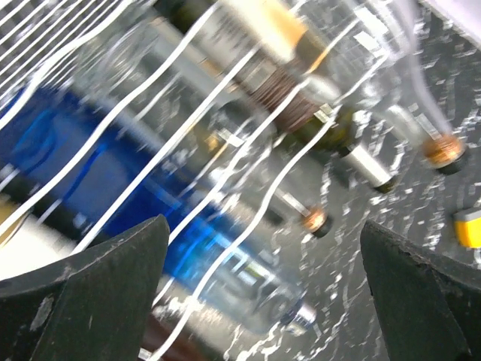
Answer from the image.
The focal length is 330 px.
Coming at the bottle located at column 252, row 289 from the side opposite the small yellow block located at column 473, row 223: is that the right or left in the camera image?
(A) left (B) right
A

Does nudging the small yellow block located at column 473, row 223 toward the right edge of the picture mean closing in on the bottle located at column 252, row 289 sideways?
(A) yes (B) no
B

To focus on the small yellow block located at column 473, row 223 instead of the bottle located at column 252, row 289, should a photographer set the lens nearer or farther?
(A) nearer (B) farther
B

